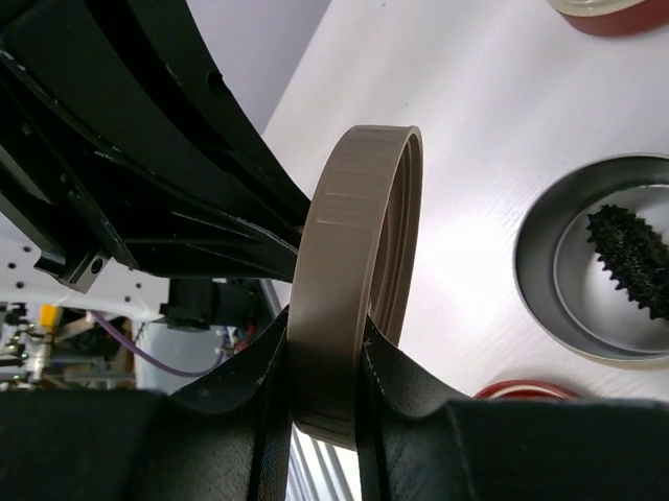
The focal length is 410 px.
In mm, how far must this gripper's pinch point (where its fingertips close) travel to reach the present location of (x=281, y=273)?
21

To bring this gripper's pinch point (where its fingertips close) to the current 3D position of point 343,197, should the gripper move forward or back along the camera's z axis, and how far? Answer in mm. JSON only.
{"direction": "back", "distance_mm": 44}

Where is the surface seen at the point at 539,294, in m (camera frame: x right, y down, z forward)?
(0.131, 0.026, 0.260)

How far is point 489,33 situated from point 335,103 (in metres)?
0.222

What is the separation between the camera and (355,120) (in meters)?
0.494

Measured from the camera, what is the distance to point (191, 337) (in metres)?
0.784

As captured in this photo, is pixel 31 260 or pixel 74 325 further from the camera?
pixel 74 325

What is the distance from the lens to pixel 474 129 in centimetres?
35.7

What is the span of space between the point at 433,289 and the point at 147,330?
865 millimetres

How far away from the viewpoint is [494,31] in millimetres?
356

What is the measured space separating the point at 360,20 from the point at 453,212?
317 mm

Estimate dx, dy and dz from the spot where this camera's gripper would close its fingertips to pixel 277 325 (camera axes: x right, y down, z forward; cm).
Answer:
(-1.2, 0.0, -3.5)

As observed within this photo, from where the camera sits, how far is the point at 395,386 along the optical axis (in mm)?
78

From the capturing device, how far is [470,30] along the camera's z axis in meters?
0.377

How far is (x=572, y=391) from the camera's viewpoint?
26.3cm

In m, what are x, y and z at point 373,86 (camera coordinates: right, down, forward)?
(0.046, -0.197, 0.478)

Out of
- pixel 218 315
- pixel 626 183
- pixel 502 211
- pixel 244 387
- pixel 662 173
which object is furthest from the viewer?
pixel 218 315

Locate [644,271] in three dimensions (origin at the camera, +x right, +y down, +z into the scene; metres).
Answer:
(0.171, 0.010, 0.223)

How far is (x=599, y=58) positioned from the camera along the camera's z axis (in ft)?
0.930

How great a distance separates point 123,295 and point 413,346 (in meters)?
0.322

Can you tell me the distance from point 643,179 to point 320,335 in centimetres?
23.9

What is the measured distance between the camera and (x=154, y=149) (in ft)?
0.343

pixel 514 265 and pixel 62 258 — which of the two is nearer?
pixel 62 258

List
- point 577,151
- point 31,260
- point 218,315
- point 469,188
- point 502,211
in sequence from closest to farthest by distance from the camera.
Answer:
point 577,151 < point 502,211 < point 469,188 < point 31,260 < point 218,315

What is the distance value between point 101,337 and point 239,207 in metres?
3.507

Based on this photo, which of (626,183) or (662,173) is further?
(626,183)

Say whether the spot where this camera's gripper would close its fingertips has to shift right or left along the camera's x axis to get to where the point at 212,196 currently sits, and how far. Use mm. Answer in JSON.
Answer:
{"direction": "left", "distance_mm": 32}
